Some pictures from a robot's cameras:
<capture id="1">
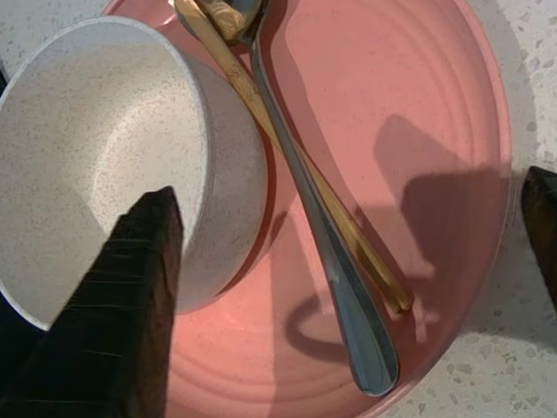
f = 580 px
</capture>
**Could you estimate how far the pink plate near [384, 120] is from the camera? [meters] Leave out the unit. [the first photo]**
0.213

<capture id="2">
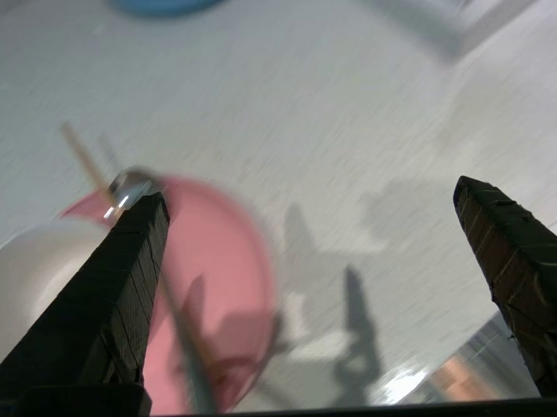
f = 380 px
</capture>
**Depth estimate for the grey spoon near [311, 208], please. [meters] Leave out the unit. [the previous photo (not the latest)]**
0.213

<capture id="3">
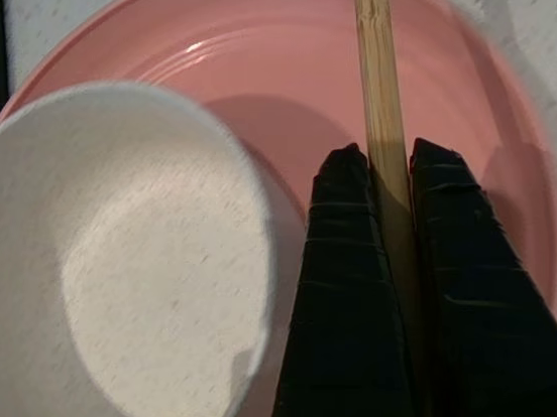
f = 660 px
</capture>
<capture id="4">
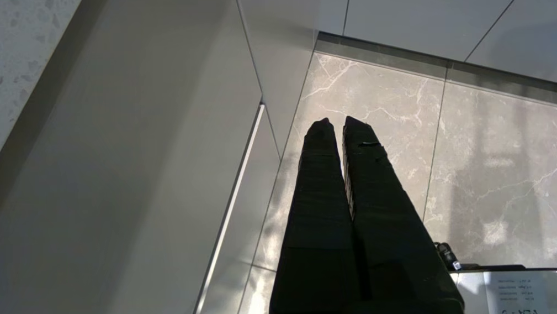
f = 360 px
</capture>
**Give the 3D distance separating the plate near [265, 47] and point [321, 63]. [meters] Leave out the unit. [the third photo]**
0.023

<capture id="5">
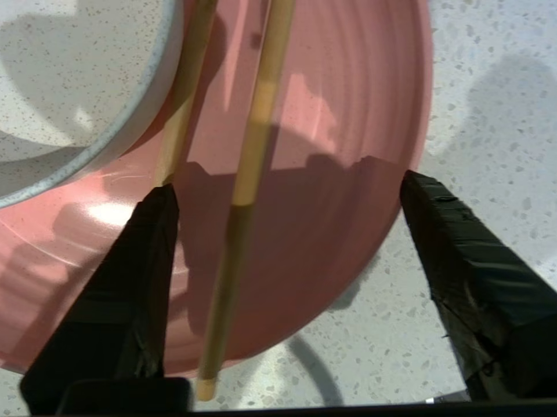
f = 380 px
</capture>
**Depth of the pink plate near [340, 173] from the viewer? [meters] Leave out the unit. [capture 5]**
0.150

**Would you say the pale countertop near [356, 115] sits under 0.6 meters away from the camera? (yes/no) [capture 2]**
yes

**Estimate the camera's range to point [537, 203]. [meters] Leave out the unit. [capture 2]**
0.255

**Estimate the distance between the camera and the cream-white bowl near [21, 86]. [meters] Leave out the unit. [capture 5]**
0.131

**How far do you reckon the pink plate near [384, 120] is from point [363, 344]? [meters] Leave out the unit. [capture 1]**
0.082

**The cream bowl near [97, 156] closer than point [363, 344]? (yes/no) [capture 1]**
no

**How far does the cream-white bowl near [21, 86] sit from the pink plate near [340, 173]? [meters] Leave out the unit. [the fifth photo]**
0.122

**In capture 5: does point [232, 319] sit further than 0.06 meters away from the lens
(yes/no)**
yes

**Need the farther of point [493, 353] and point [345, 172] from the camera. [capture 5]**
point [345, 172]

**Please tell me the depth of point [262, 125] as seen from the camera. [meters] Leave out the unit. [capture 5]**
0.142

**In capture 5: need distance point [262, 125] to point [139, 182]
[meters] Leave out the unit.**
0.052

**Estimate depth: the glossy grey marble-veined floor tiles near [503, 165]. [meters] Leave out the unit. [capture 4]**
0.825

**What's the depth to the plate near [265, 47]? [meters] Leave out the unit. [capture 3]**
0.234

